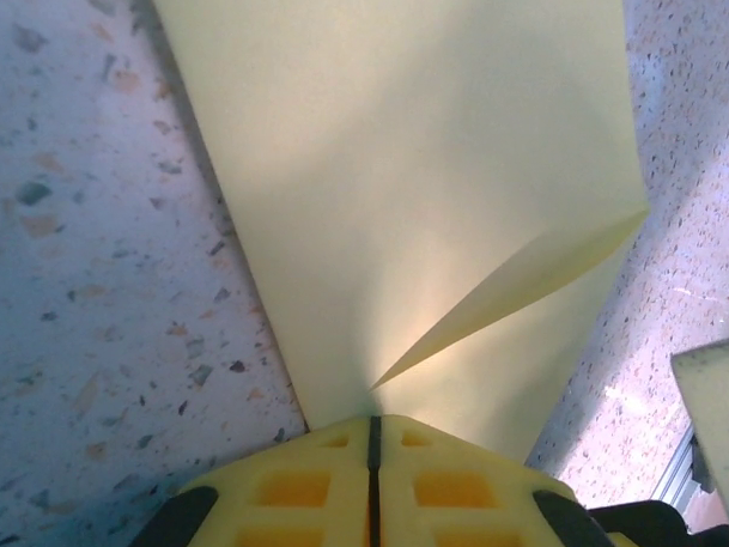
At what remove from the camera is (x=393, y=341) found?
90 millimetres

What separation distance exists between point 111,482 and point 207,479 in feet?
0.041

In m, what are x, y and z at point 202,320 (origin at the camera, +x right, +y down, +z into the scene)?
(-0.023, 0.007, 0.066)

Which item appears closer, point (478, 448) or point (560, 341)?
point (478, 448)

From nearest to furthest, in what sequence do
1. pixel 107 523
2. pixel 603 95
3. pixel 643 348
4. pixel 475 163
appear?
1. pixel 107 523
2. pixel 475 163
3. pixel 603 95
4. pixel 643 348

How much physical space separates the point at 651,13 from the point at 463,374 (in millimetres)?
111

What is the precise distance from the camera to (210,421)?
7.1 cm

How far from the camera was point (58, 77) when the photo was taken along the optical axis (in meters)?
0.049

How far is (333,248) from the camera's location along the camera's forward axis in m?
0.076

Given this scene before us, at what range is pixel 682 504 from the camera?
0.299 meters

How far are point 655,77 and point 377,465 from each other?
0.138 metres

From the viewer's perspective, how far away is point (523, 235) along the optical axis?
10.9 cm

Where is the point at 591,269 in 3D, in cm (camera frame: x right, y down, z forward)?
(6.8, -0.1, 13.8)

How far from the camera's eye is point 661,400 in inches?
8.62

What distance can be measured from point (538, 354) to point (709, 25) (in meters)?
0.125

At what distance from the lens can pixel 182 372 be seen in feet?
0.217

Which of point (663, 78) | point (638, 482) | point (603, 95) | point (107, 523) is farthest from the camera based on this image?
point (638, 482)

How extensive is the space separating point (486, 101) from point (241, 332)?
0.208 feet

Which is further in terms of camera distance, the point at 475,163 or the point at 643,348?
the point at 643,348

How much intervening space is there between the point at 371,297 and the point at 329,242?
14mm

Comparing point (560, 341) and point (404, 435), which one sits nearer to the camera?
point (404, 435)

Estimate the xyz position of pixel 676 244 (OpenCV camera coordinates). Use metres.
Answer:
(0.123, -0.011, 0.182)

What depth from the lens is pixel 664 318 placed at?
0.194 meters
